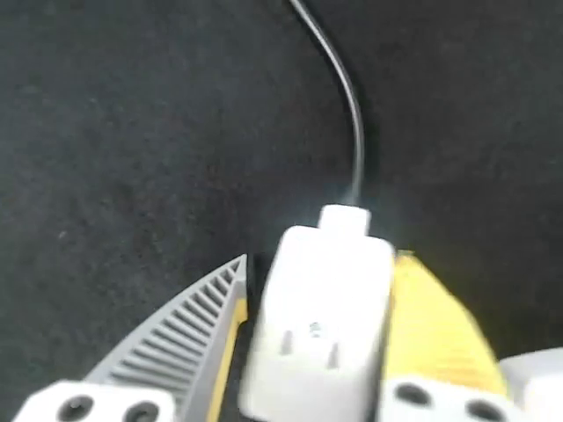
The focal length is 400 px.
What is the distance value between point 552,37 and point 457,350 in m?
0.098

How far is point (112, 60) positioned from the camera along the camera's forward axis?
0.118 meters

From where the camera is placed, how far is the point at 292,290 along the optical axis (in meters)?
0.099

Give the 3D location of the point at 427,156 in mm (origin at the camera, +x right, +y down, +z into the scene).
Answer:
(46, -15, 118)

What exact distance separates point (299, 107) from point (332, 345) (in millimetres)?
67

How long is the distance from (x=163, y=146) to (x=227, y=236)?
1.29 inches

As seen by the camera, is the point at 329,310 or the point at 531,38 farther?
the point at 531,38

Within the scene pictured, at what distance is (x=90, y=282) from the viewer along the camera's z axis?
0.386 ft

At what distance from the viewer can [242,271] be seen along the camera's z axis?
0.368 feet

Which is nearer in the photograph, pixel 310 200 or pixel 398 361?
pixel 398 361

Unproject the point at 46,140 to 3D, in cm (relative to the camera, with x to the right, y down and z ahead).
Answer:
(-6.6, -1.9, 11.8)

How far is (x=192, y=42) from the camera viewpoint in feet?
0.387

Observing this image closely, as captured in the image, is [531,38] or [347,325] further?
[531,38]

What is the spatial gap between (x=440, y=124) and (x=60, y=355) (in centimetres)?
13.0

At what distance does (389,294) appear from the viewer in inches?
3.94

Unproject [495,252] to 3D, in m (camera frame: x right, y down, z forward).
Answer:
(0.066, 0.014, 0.118)

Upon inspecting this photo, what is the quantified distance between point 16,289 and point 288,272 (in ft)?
0.266

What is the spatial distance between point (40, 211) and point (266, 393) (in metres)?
0.082

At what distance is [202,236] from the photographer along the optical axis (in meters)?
0.118

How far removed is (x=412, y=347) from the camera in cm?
8.5

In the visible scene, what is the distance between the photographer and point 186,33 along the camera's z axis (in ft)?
0.387
